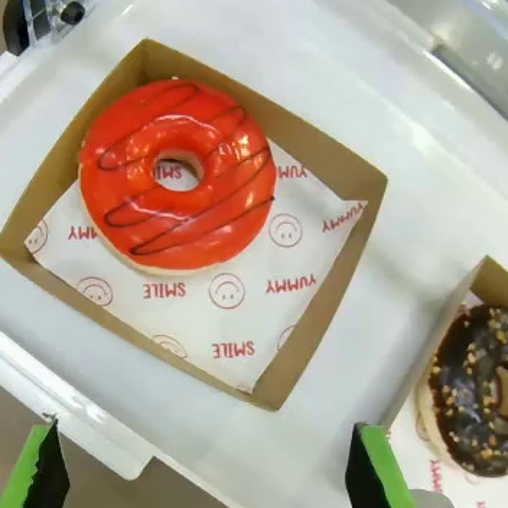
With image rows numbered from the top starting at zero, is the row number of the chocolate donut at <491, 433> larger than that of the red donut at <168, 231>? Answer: Yes
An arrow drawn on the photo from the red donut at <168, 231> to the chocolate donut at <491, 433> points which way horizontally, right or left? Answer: Right
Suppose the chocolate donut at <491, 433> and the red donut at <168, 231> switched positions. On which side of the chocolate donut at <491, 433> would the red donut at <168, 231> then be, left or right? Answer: Right
